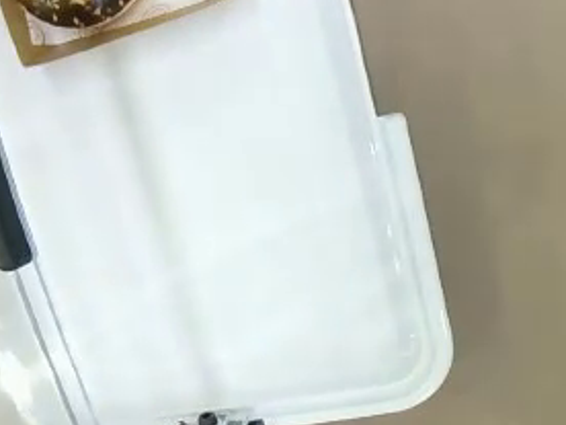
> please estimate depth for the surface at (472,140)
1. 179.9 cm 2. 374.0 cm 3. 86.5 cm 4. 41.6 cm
4. 41.6 cm
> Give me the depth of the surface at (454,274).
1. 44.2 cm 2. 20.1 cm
1. 44.2 cm
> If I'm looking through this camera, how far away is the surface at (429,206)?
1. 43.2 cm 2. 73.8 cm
1. 43.2 cm
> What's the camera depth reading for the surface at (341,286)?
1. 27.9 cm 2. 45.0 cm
2. 45.0 cm
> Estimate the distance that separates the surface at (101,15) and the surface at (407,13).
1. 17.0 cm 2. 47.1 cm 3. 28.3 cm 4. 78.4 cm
1. 17.0 cm
